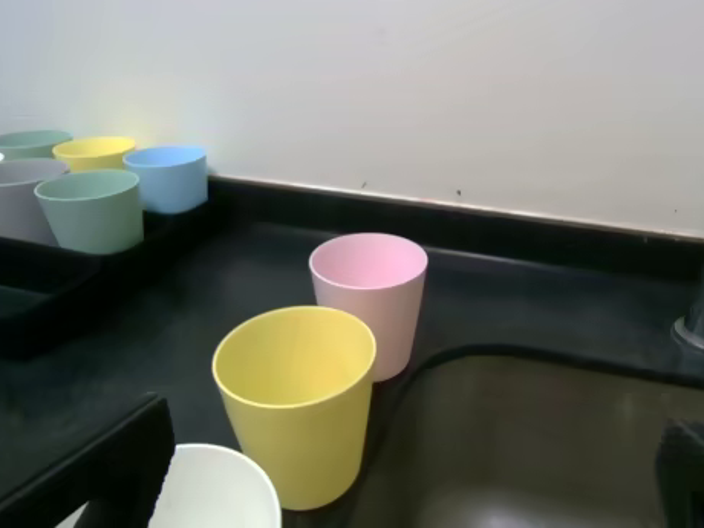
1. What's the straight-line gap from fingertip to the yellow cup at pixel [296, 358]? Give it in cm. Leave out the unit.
19.9
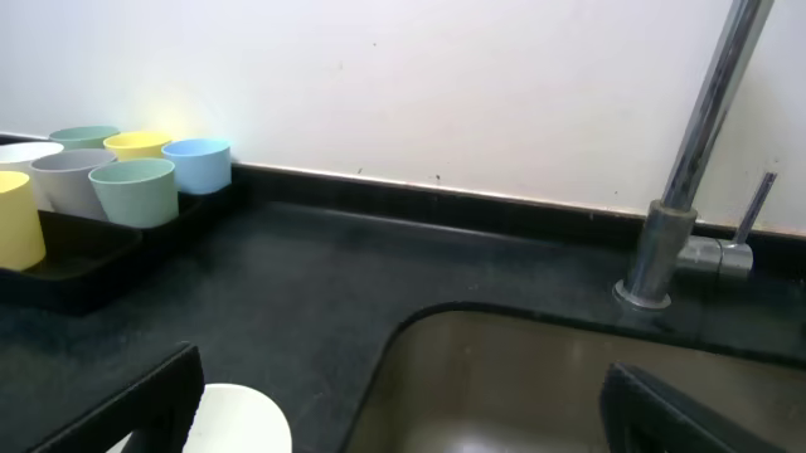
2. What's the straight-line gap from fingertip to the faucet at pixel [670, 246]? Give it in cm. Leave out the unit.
34.2
